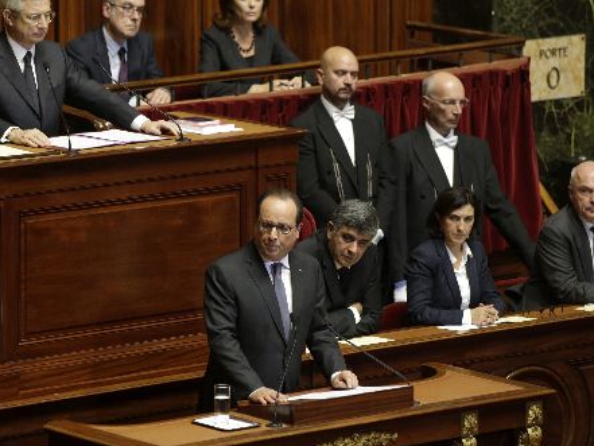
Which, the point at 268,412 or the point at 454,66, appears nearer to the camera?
the point at 268,412

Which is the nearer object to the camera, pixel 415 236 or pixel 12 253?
pixel 12 253

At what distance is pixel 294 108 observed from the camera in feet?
62.5

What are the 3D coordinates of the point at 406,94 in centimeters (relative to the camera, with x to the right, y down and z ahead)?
(50, -58, 1986)

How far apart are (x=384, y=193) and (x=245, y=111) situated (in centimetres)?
108

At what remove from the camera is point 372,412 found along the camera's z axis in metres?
13.3

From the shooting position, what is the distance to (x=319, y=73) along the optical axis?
1856 centimetres

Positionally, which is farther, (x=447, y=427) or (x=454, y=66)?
(x=454, y=66)

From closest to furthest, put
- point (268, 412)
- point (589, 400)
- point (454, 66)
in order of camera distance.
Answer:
point (268, 412) < point (589, 400) < point (454, 66)

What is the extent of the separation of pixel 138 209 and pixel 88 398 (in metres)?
0.77

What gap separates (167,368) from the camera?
1519 cm

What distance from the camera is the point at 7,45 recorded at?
14.9 meters

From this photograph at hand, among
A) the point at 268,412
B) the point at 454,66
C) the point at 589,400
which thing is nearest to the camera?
the point at 268,412

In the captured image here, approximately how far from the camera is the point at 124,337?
14958mm

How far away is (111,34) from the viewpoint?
19.2m

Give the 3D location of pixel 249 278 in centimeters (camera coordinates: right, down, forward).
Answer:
(-15, 17, 1378)

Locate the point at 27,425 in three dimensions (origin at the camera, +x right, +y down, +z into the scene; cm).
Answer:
(-88, 66, 1426)

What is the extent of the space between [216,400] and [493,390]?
52.2 inches

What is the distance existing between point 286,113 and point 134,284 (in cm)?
416

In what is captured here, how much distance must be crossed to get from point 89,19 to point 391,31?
2789 millimetres

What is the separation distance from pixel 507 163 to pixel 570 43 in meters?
2.57

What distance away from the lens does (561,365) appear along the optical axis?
54.3 ft

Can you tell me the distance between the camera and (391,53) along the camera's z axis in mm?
19940
